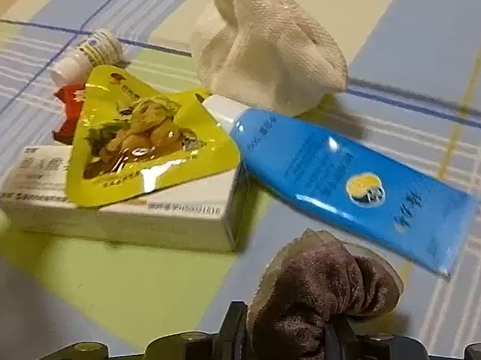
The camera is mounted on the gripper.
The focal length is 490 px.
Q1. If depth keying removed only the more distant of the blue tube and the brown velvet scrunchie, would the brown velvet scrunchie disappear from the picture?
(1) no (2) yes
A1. (1)

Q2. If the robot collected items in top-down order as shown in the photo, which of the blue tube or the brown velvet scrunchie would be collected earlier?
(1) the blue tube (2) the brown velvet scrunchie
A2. (1)

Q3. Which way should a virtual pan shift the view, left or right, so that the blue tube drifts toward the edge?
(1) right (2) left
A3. (2)

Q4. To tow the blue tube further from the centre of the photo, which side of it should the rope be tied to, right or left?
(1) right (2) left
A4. (1)

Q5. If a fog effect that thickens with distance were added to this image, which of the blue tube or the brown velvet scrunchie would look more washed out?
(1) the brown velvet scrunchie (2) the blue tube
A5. (2)

